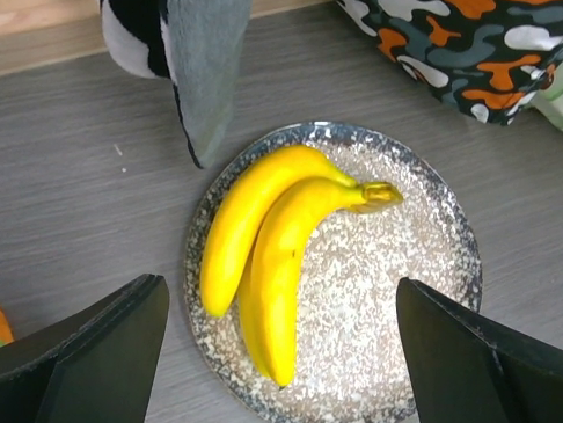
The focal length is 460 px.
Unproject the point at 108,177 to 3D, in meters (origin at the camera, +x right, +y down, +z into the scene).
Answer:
(-0.142, -0.027, 0.377)

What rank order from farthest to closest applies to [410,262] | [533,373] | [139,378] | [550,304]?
1. [550,304]
2. [410,262]
3. [139,378]
4. [533,373]

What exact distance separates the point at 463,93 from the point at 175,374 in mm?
343

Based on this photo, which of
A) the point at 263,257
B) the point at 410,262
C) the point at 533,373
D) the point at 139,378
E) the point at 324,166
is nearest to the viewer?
the point at 533,373

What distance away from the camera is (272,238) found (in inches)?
12.69

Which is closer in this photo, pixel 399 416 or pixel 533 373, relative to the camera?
pixel 533 373

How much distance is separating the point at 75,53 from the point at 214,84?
20.2 centimetres

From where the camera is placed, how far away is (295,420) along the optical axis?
0.359m

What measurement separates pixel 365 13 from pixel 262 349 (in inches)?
10.99

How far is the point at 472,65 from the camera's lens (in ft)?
1.169

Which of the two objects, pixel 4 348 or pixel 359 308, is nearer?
pixel 4 348

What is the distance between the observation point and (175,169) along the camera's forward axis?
15.46 inches

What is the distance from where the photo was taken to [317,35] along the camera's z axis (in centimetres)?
45.5

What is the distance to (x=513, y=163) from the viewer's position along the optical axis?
0.488m

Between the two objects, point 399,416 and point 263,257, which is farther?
point 399,416

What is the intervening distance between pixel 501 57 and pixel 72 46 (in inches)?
13.16

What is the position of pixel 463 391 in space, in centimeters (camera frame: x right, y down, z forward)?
(3.8, 3.7, 9.1)

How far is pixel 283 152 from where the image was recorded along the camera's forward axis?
14.02 inches

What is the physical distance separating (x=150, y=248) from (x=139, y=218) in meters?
0.026

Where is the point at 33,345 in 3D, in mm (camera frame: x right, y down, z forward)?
(-48, 26, 86)

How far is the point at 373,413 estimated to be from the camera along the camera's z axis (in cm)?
37.8

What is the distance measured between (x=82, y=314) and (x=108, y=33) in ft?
0.864

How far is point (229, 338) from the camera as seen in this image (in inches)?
14.37
